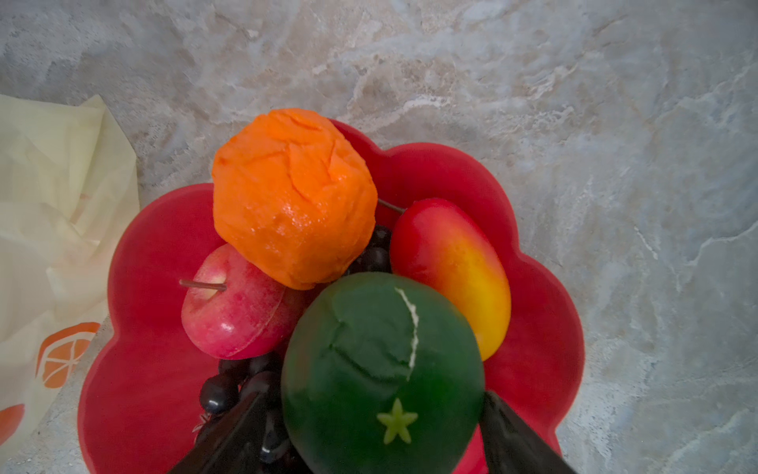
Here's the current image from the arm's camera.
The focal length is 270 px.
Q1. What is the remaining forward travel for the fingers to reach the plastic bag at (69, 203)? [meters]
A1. 0.116 m

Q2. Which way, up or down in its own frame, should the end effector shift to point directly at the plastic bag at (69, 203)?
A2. up

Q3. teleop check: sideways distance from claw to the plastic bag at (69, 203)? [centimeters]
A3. left by 21.2 cm

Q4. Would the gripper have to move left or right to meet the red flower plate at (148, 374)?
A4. left

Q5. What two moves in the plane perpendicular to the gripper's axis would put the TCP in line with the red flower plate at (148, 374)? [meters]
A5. left by 0.125 m, down by 0.038 m

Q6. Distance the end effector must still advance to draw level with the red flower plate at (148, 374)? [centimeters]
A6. 4.0 cm

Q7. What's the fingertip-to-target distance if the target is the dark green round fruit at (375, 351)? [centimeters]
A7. 2.7 cm

